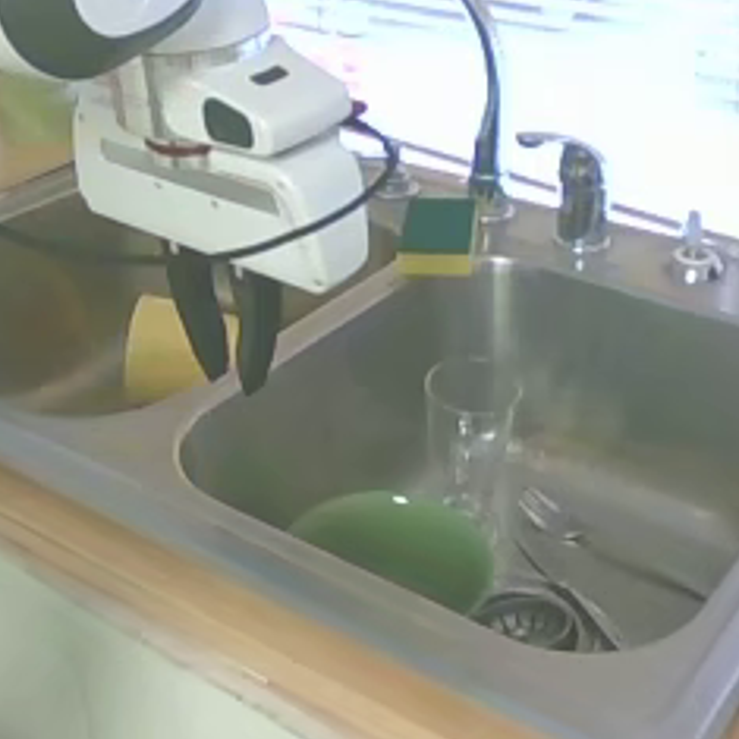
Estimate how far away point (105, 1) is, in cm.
52.5
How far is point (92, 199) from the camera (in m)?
0.735
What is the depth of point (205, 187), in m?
0.665
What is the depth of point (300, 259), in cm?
63.4
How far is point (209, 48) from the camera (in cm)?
61.1
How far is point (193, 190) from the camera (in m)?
0.669
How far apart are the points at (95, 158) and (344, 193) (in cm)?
17.5
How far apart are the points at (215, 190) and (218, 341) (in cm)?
12.7
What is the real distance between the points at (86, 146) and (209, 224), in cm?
10.2
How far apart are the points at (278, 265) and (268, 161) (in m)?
0.069
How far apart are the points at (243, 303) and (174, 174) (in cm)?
8.1
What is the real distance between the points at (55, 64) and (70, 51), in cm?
0.9
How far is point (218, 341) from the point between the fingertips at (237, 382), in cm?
2.8
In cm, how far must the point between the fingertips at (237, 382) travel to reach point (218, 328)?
3.4
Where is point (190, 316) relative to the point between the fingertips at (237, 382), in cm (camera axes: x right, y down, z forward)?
-2.5, -4.1, -1.6
